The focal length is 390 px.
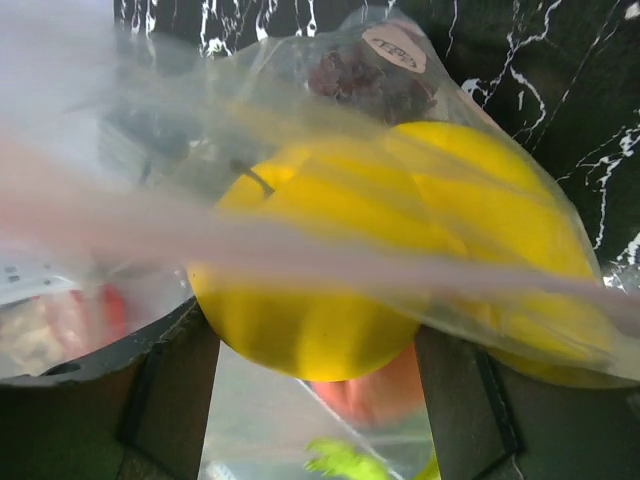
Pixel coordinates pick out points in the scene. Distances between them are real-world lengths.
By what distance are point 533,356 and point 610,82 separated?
208 mm

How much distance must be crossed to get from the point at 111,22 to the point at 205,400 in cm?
62.8

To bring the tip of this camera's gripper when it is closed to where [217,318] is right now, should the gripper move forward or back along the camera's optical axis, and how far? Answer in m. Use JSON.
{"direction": "back", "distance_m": 0.036}

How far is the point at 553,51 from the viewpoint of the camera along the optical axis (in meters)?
0.229

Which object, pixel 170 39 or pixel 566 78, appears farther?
pixel 170 39

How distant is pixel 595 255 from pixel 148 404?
0.260 m

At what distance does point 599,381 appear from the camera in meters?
0.064

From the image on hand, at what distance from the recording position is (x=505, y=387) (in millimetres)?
76

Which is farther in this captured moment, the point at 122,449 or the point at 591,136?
the point at 591,136

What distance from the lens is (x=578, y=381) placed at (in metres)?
0.064

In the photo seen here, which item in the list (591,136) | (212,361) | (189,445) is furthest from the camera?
(591,136)

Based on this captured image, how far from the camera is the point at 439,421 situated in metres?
0.120

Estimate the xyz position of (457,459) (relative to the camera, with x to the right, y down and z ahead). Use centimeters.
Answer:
(3.6, 5.7, 10.4)

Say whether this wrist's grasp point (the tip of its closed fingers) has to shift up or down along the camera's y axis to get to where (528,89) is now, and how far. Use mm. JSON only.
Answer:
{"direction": "up", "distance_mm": 116}

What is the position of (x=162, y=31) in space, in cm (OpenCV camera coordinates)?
(-20.2, -26.6, 48.4)

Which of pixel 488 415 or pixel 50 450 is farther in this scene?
pixel 488 415

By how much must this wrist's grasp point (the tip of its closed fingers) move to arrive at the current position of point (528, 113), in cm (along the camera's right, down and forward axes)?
(13.2, -10.2, 9.7)

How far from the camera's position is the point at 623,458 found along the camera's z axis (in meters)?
0.051

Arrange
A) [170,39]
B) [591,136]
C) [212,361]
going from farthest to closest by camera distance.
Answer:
[170,39] → [591,136] → [212,361]

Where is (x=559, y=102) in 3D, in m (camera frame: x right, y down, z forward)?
(0.142, -0.086, 0.234)

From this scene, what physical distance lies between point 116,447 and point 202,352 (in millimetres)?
47

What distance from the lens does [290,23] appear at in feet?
1.150

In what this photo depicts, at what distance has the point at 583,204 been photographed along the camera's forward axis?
0.239 metres

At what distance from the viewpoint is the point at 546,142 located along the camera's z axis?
0.799 feet

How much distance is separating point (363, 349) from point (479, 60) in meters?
0.229

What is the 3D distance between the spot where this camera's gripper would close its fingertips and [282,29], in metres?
0.304

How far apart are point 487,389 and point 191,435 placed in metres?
0.080
